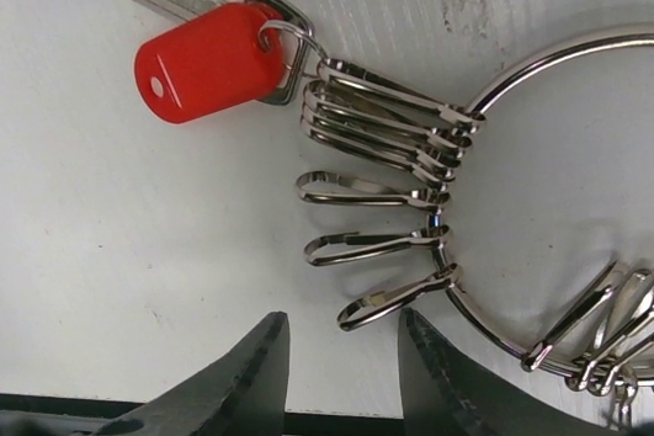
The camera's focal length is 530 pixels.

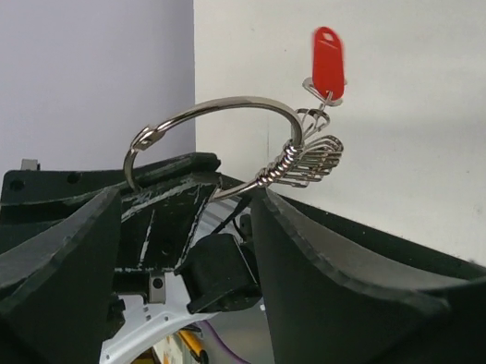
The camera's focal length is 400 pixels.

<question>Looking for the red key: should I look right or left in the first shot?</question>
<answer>left</answer>
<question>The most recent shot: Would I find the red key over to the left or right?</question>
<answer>right</answer>
